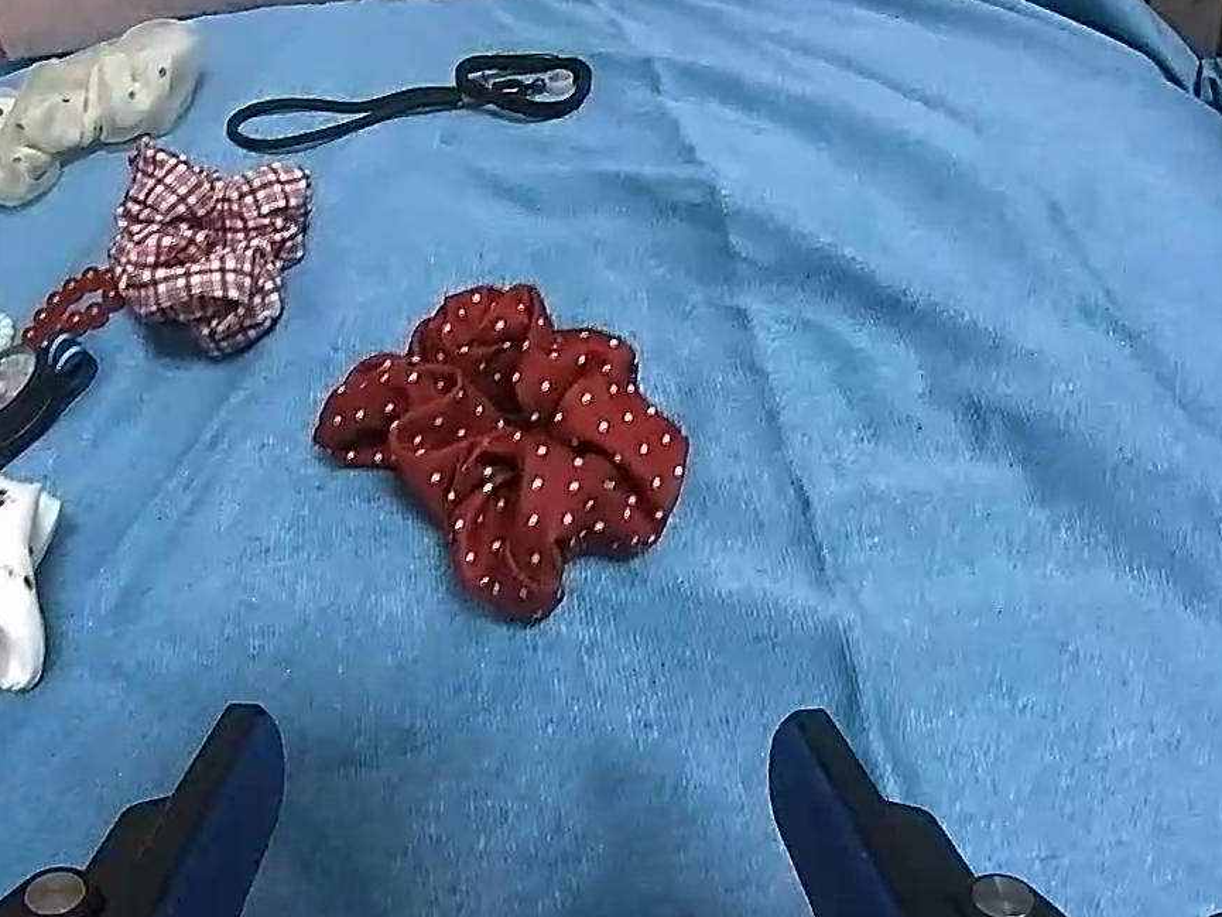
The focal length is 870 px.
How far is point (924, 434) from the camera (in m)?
0.215
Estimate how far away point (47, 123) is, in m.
0.328
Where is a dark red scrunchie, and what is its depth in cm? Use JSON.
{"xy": [505, 399], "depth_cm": 21.3}
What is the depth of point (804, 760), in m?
0.102
